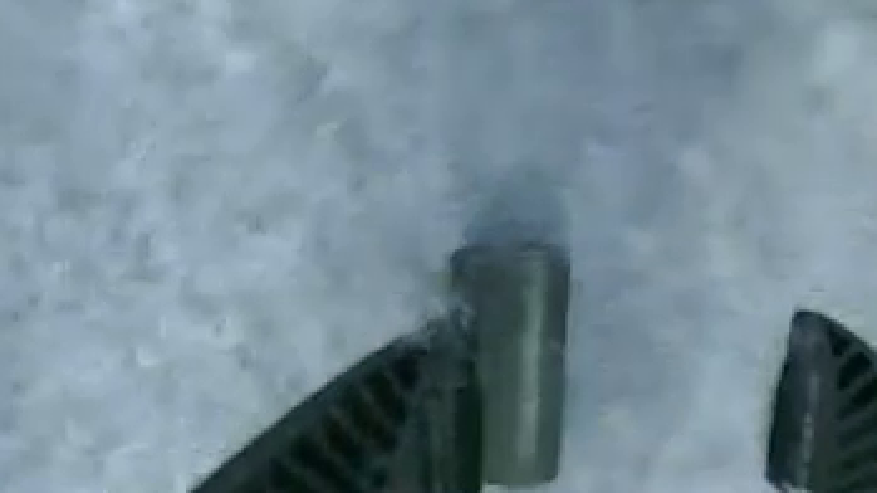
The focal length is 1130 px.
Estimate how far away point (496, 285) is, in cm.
16.4
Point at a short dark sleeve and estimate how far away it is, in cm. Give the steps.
Pixel: (511, 365)
Endpoints: (507, 487), (510, 245)
Span in the image = sqrt((510 - 507)^2 + (487 - 245)^2) = 242 px
Actual span ≈ 3.6 cm
Distance = focal length * actual span / span in the image = 1130 * 3.6 / 242 = 16.8 cm
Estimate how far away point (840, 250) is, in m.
0.18
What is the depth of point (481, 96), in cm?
17.9
